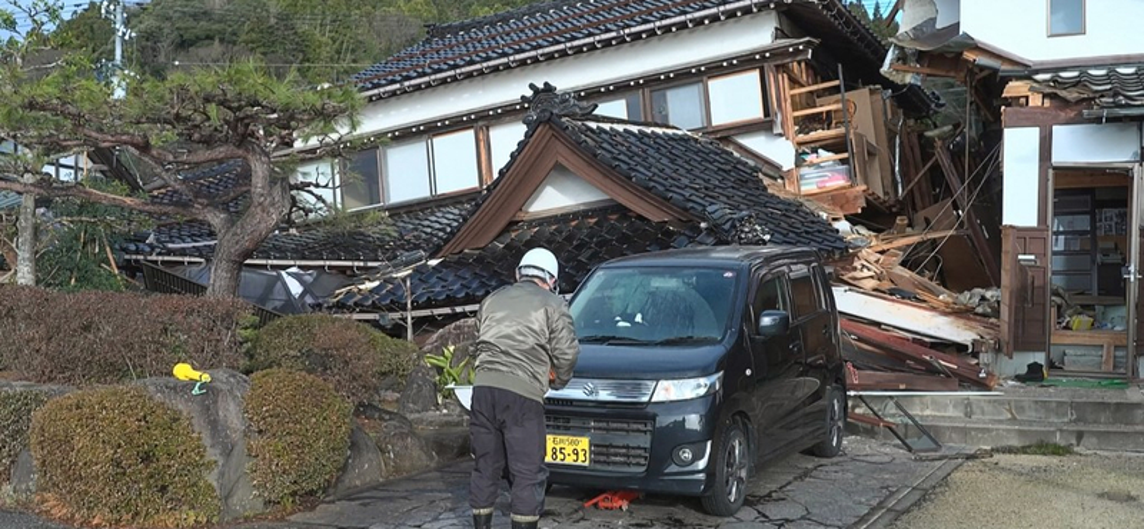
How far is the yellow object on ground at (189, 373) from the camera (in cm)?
687.1
